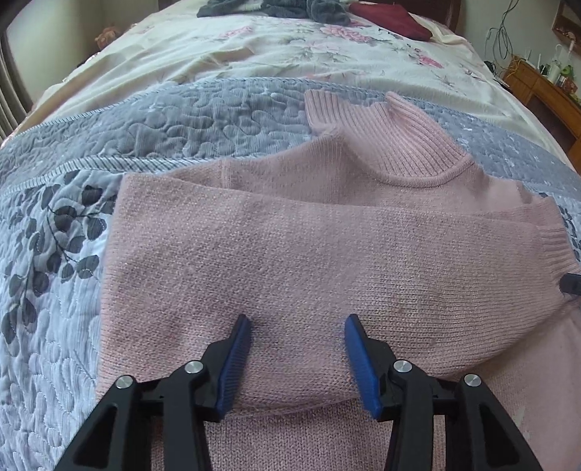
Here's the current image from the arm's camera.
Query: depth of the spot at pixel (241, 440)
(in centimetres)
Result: Roughly 8.6cm.
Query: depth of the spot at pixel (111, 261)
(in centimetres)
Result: Roughly 11.8cm.
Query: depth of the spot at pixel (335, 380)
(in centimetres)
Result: Roughly 10.1cm.
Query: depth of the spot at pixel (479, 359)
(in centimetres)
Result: Roughly 10.6cm.
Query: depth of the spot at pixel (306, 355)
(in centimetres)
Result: Roughly 11.1cm.
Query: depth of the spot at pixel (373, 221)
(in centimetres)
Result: Roughly 17.1cm.
